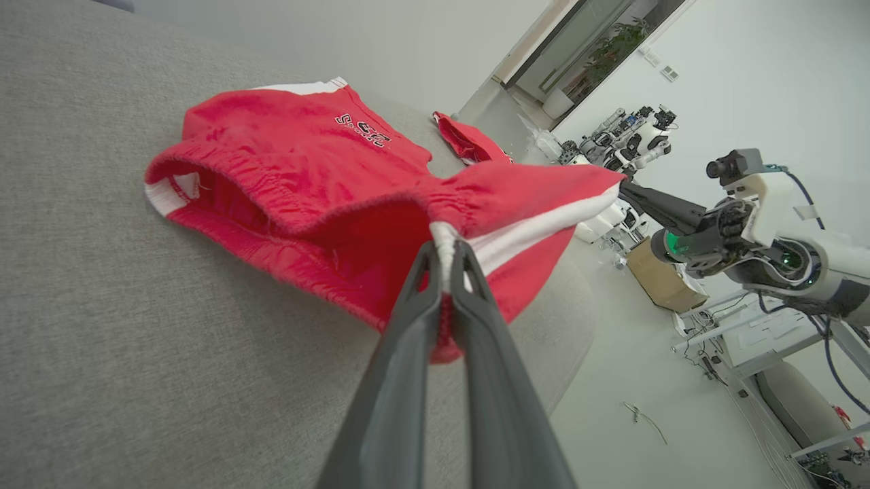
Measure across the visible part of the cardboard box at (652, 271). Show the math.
Physical size ≈ 59.0 cm
Endpoints: (630, 251), (692, 307)
Size in the image = √((692 − 630)² + (307 − 251)²) = 84 px
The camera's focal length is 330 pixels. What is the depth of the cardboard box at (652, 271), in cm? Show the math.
Depth = focal length × physical size ÷ size in the image = 330 × 59.0 ÷ 84 = 231.8 cm
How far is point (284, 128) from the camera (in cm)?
24.8
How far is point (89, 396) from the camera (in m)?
0.12
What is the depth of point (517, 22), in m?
0.97
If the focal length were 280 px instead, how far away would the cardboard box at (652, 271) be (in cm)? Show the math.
Depth = focal length × physical size ÷ size in the image = 280 × 59.0 ÷ 84 = 196.7 cm
